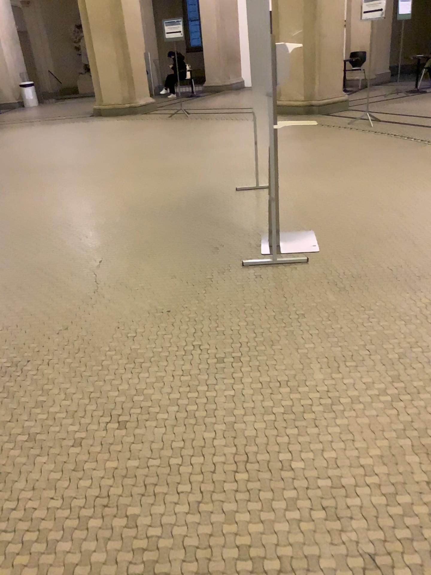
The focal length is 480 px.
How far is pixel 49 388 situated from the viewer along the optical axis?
2158 mm

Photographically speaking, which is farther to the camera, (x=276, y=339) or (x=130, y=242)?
(x=130, y=242)

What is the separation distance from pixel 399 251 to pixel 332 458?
1.86 m

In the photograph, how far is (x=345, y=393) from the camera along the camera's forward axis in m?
1.97

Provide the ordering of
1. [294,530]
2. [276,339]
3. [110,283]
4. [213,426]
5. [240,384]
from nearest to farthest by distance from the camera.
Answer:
[294,530]
[213,426]
[240,384]
[276,339]
[110,283]

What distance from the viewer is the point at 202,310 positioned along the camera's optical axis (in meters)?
2.68

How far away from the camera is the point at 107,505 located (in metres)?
1.58

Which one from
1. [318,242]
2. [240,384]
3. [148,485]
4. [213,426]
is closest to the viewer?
[148,485]

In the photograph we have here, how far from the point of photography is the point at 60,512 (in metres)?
1.57

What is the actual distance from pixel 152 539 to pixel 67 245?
2768mm

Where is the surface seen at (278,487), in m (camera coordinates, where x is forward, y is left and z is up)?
(1.58, -0.21, -0.68)

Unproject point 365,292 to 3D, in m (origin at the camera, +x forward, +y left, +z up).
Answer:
(2.69, -0.86, -0.06)

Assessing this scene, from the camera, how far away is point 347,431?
1776 mm

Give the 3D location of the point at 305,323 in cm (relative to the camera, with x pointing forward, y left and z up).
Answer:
(246, -47, -22)

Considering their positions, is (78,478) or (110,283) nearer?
(78,478)

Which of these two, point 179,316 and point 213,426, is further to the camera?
point 179,316

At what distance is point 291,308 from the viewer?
2.62m

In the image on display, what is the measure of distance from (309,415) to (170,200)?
10.3 ft

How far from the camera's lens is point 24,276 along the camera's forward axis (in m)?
3.33

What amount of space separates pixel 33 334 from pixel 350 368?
5.46 ft

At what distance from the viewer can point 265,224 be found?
12.4 ft

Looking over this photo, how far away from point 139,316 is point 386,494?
1577mm

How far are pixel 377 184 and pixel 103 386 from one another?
3.40 metres
